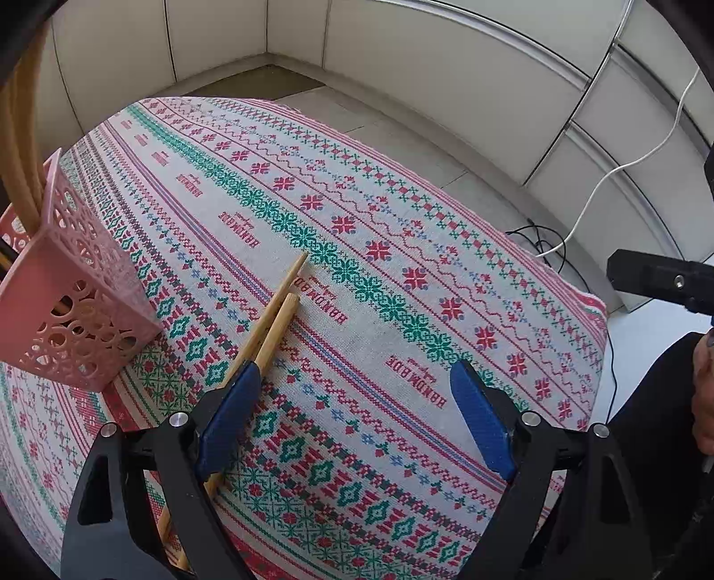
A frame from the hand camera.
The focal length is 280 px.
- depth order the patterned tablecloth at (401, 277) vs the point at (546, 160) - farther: The point at (546, 160).
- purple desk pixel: No purple desk visible.
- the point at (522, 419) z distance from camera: 6.9cm.
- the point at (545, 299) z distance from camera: 17.1cm.
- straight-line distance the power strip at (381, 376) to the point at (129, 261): Not visible.
